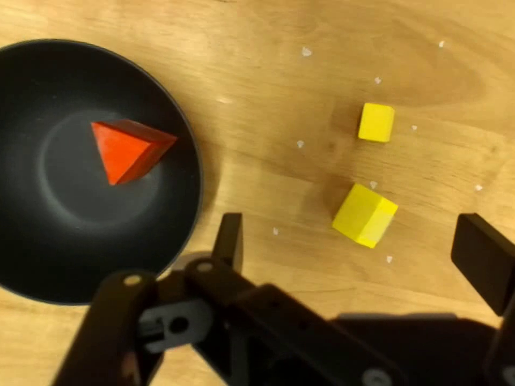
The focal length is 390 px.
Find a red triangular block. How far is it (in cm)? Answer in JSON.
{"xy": [133, 145], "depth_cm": 26.6}
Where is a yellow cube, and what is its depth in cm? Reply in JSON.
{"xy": [367, 210], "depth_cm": 30.2}
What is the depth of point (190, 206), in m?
0.290
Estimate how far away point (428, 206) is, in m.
0.345
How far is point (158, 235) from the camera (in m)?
0.303
